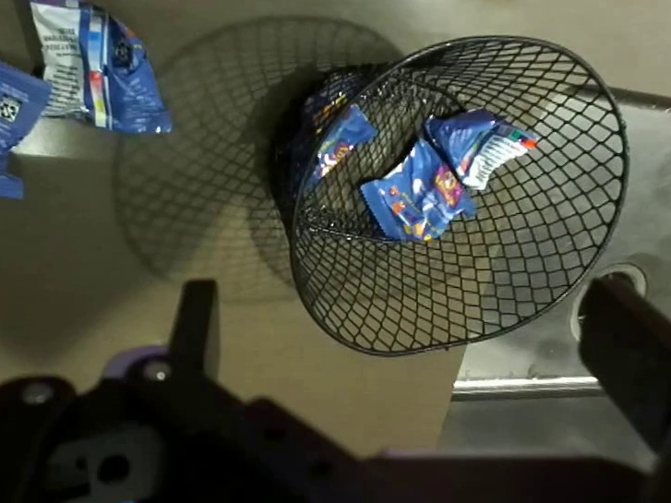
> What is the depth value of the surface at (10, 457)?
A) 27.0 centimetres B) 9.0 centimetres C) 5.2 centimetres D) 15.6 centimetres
B) 9.0 centimetres
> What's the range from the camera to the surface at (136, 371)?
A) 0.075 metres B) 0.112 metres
B) 0.112 metres
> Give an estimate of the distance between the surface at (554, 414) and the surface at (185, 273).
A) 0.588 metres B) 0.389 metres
A) 0.588 metres
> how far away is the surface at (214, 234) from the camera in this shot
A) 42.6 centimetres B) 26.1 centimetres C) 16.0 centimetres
A) 42.6 centimetres
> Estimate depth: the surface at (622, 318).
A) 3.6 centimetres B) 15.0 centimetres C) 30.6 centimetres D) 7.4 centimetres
B) 15.0 centimetres
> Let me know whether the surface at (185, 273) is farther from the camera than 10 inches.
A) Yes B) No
A) Yes
